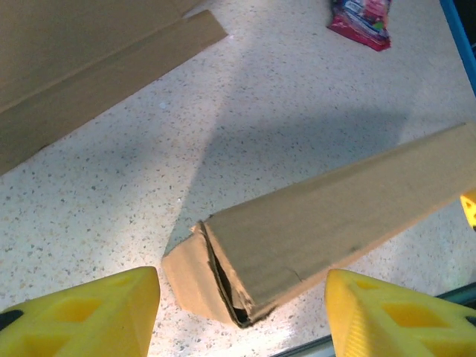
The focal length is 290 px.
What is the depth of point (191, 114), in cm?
33.6
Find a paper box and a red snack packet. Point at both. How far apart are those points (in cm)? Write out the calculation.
Paper box: at (335, 216), depth ~ 16.3 cm
Red snack packet: at (361, 18), depth ~ 45.9 cm
Difference in the image plane ~ 31.1 cm
Depth difference = 45.9 - 16.3 = 29.6 cm
Total distance = sqrt(difference in the image plane**2 + depth difference**2) = sqrt(31.1**2 + 29.6**2) = 42.9 cm
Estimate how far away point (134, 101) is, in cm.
31.3
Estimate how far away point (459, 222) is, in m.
0.47
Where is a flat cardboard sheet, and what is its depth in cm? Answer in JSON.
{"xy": [75, 67], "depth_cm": 29.8}
